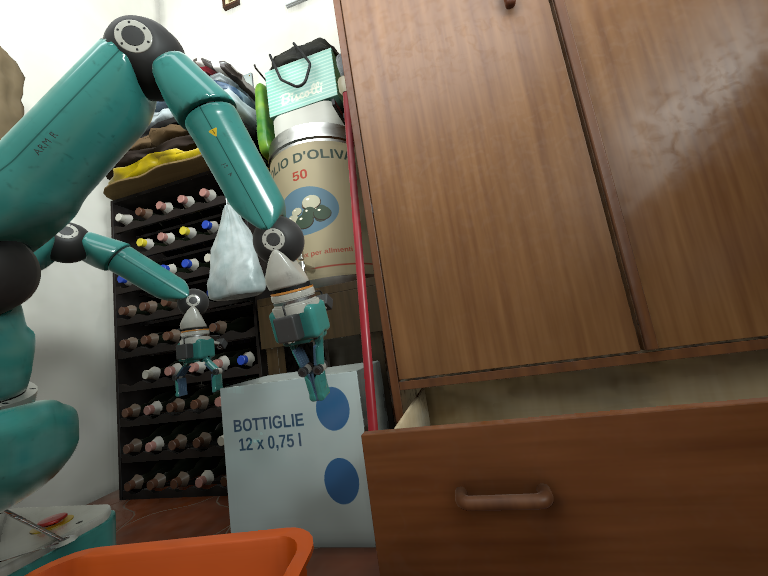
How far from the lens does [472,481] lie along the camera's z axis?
1.377 feet

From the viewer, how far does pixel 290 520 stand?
71.5cm

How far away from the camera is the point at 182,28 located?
1.84 m

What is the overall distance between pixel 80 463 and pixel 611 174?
183.6cm

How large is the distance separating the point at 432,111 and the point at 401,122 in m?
0.08

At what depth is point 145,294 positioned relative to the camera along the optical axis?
130.8 cm

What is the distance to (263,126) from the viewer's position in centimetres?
121.6

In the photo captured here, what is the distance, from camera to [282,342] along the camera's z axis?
44.5 cm

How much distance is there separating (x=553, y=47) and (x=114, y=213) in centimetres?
158.2

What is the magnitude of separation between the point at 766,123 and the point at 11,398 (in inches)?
51.58

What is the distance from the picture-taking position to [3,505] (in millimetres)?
346

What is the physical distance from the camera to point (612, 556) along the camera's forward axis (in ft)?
1.23

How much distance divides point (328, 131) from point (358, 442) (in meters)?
0.95

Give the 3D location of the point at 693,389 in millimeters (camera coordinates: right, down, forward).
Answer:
(756, 248, 787)

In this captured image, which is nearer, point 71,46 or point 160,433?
point 160,433

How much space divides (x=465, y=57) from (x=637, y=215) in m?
0.55

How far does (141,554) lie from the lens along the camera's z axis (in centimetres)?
30.8

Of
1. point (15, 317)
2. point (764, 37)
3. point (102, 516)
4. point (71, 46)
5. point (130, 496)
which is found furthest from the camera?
point (71, 46)

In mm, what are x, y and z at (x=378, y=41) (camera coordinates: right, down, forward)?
(-15, -659, 862)

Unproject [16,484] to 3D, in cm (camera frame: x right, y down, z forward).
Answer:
(-39.6, 21.1, 34.7)

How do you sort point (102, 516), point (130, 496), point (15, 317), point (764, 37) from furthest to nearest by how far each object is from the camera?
1. point (130, 496)
2. point (764, 37)
3. point (102, 516)
4. point (15, 317)

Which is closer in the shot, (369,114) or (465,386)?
(369,114)

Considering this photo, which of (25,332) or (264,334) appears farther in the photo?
(264,334)
